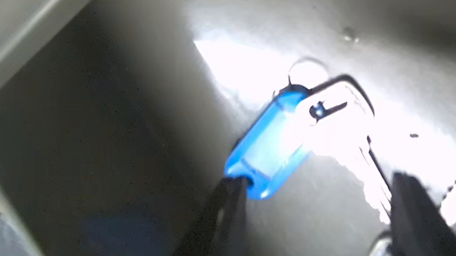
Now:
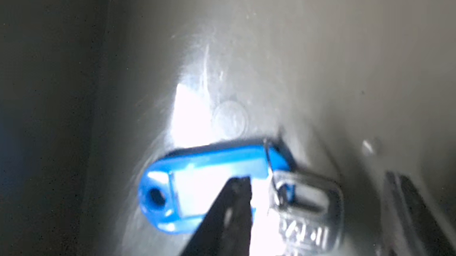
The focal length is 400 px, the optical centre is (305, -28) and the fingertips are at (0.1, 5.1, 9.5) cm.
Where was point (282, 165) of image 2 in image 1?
[300, 98]
